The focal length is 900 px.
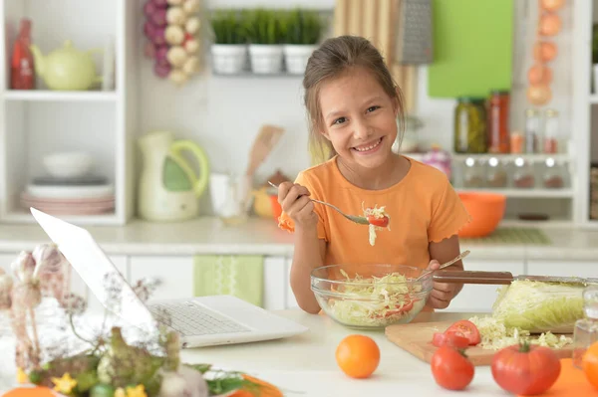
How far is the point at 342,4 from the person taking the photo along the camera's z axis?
3.21 metres

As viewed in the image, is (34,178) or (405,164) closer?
(405,164)

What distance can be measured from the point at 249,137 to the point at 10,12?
0.97 metres

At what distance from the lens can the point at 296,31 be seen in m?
3.20

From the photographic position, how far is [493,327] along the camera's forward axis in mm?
1497

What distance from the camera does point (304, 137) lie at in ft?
11.1

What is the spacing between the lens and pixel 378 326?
159cm

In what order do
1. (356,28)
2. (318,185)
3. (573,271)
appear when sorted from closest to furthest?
(318,185) → (573,271) → (356,28)

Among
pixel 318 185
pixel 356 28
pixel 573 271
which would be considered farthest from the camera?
pixel 356 28

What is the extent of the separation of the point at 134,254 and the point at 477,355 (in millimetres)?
1599

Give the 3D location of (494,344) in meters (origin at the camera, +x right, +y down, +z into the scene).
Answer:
(0.32, 0.24, 1.44)

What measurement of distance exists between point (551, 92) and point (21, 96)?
1.88 metres

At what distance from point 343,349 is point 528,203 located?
7.15 ft

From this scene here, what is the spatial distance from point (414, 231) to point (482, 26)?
1.52 metres

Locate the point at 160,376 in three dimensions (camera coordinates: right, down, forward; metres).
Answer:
(-0.16, 0.21, 1.03)

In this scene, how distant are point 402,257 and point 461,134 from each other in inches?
54.0

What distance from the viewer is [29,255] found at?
3.97 ft

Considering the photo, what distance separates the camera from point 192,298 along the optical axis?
177 cm

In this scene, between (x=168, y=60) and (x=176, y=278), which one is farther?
(x=168, y=60)

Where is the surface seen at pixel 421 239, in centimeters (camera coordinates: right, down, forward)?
(27, 9, 196)

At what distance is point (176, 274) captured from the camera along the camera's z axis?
110 inches

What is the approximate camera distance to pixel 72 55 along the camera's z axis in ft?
10.2
